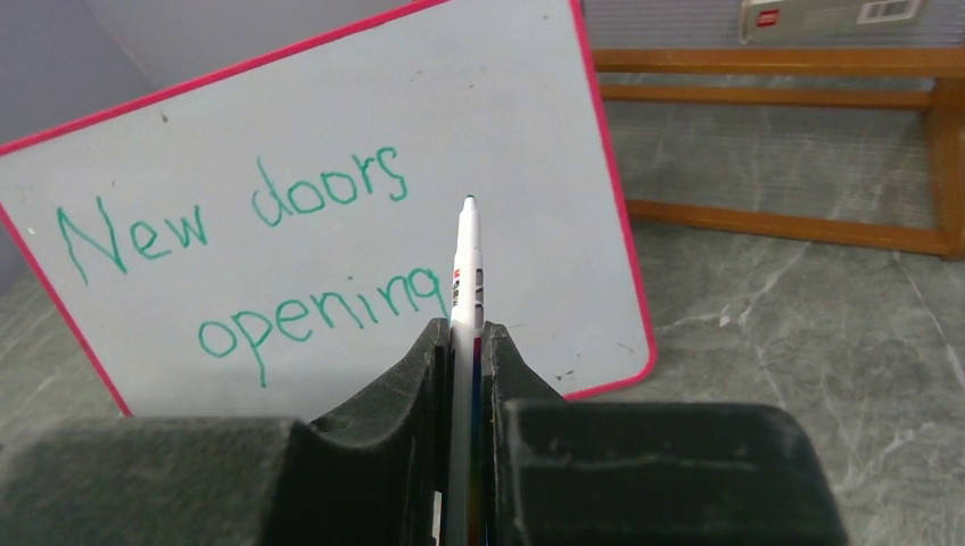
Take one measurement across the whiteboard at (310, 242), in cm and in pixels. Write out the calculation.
Real span ≈ 41.8 cm
Edge pixels: (54, 301), (616, 172)
Span in pixels = √((616 - 54)² + (301 - 172)²) = 577 px
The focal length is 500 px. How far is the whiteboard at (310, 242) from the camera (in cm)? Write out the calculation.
Depth = focal length · real span / span in pixels = 500 · 41.8 / 577 = 36.2 cm
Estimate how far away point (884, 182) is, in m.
0.455
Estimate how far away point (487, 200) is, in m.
0.338
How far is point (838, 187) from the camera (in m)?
0.463
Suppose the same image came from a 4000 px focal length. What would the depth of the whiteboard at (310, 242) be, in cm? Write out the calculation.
Depth = focal length · real span / span in pixels = 4000 · 41.8 / 577 = 289.8 cm
